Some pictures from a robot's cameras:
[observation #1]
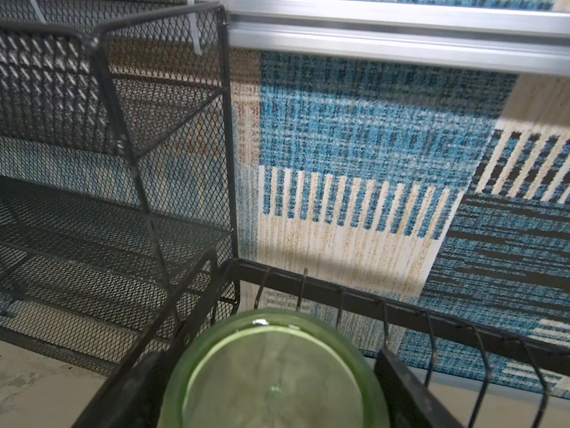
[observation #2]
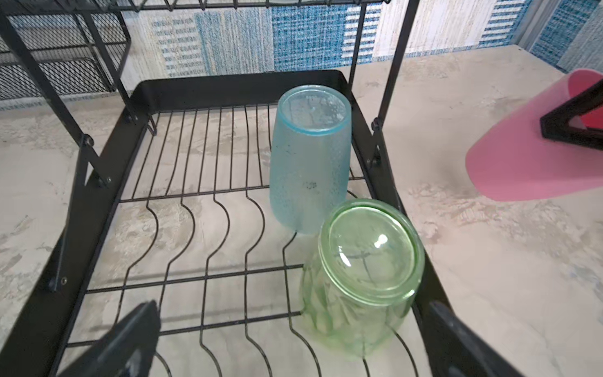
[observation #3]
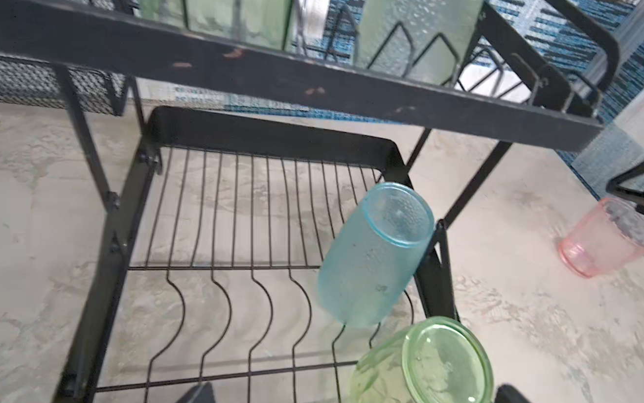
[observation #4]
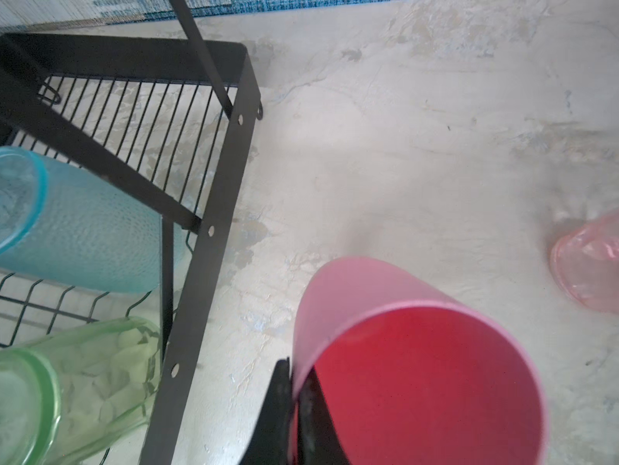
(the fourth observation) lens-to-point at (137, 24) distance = 35 cm
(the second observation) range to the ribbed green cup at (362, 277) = 16 cm
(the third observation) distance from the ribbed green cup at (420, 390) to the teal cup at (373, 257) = 9 cm
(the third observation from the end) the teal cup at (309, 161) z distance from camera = 21 cm
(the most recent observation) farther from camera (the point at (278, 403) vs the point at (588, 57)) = The point at (588, 57)
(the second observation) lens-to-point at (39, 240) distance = 29 cm
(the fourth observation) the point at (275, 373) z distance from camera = 9 cm
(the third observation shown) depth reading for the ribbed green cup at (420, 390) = 19 cm
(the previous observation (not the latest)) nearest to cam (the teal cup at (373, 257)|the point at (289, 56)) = The point at (289, 56)
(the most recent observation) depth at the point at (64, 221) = 13 cm
